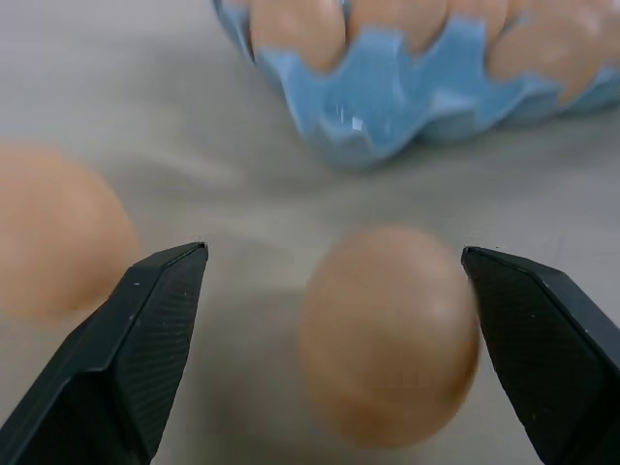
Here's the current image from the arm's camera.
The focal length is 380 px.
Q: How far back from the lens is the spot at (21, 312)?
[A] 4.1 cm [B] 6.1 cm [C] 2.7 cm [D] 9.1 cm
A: [D] 9.1 cm
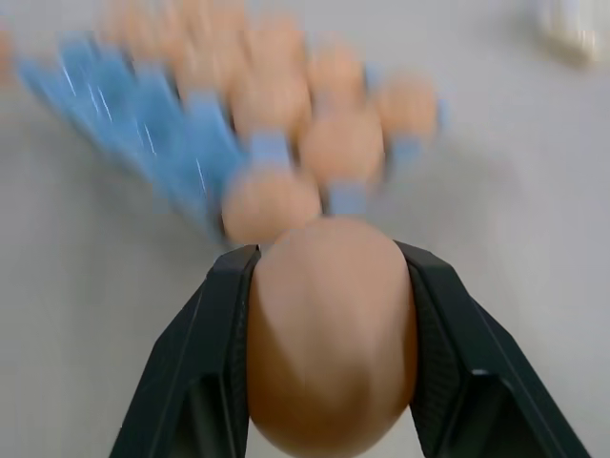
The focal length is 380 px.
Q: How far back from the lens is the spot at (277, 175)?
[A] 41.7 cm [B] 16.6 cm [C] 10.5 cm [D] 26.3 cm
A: [B] 16.6 cm
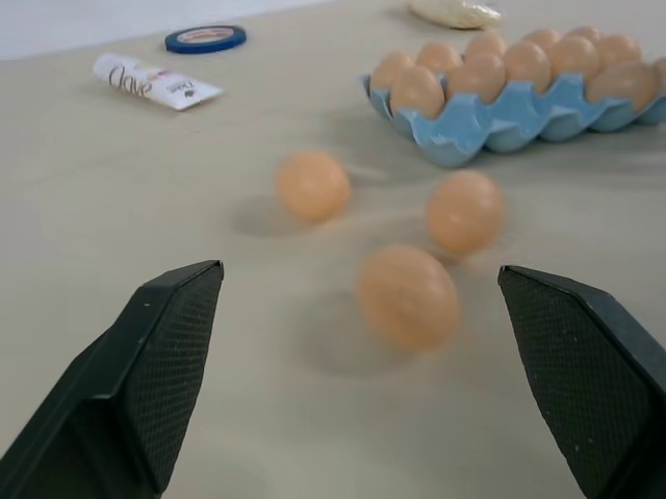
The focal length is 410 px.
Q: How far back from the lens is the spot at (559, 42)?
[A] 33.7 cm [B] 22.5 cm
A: [A] 33.7 cm
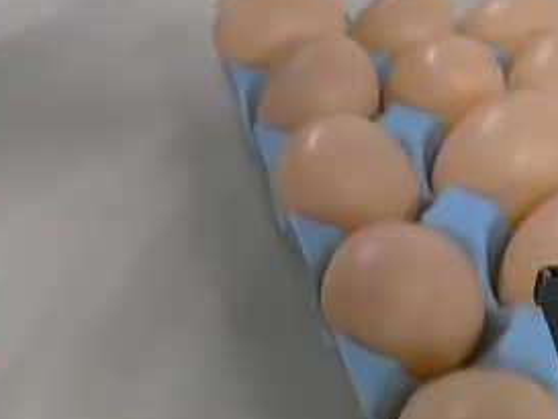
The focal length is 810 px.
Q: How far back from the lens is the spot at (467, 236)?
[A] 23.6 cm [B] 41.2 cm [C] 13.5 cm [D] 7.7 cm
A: [A] 23.6 cm
